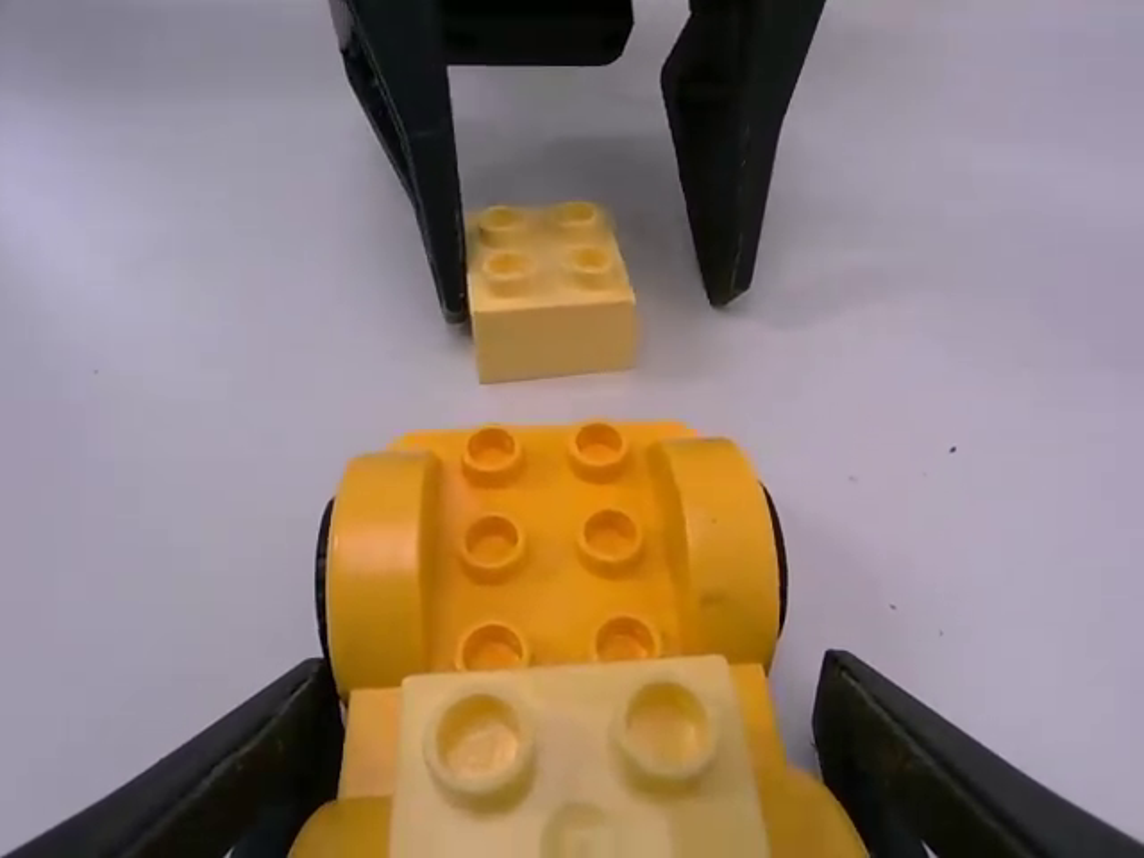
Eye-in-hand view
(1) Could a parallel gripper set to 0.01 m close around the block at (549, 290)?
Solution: No.
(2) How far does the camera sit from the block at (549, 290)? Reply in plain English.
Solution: 0.139 m or so.
